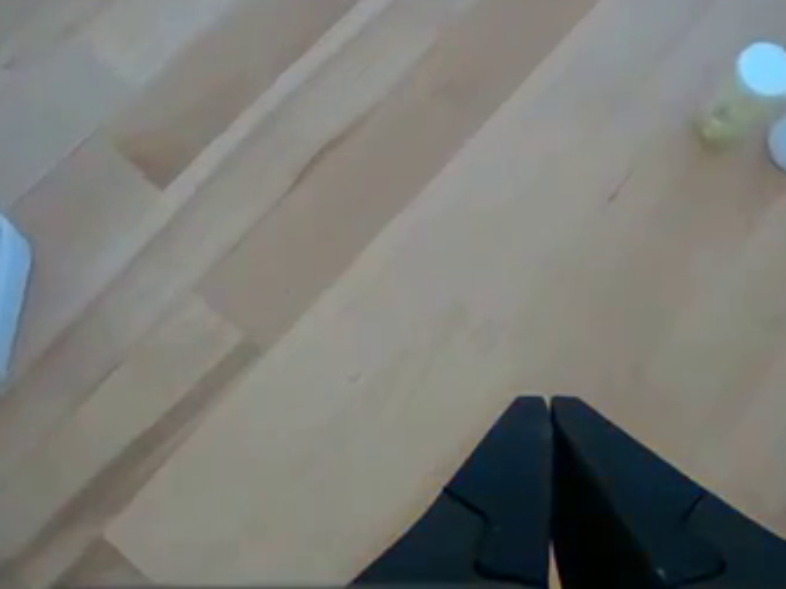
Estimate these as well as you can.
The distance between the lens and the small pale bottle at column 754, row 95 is 34.4 cm.
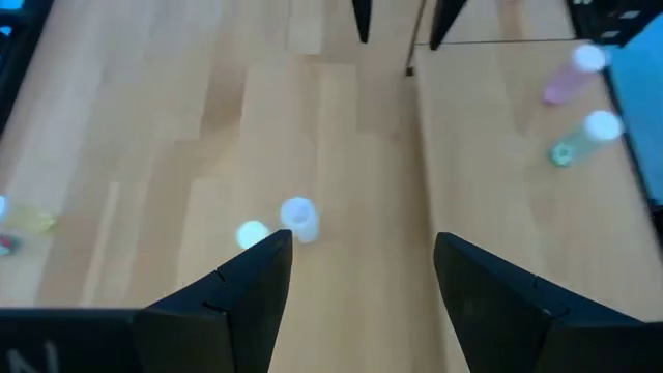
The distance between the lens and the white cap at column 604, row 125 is 26.8 cm.
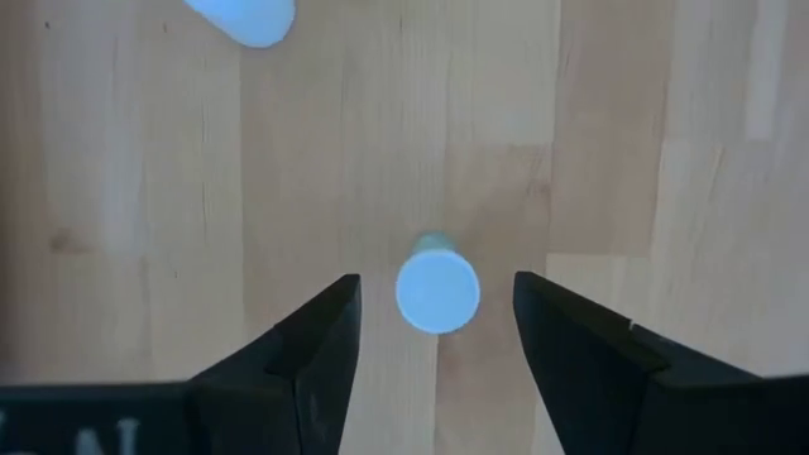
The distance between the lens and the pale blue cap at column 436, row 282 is 12.5 cm.
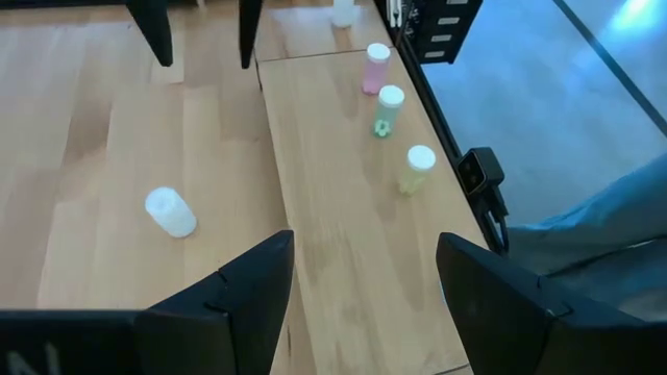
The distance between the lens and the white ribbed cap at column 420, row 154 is 32.3 cm.
